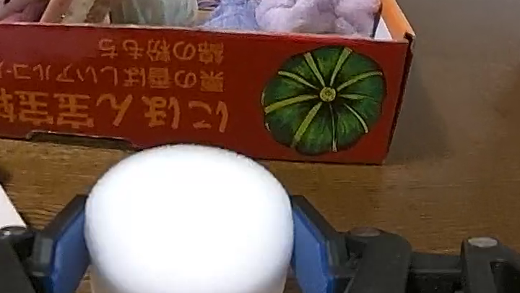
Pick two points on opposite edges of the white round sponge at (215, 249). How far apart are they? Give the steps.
Physical size ≈ 4.7 cm
Edge pixels: (88, 249), (292, 249)
Apparent size = 292 - 88 = 204 px
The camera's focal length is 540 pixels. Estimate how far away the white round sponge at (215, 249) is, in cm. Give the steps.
Depth = focal length · physical size / apparent size = 540 · 4.7 / 204 = 12.4 cm
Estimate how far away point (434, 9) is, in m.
0.489
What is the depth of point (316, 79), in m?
0.245
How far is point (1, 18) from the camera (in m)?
0.316
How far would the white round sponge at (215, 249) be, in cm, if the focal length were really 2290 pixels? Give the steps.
Depth = focal length · physical size / apparent size = 2290 · 4.7 / 204 = 52.8 cm
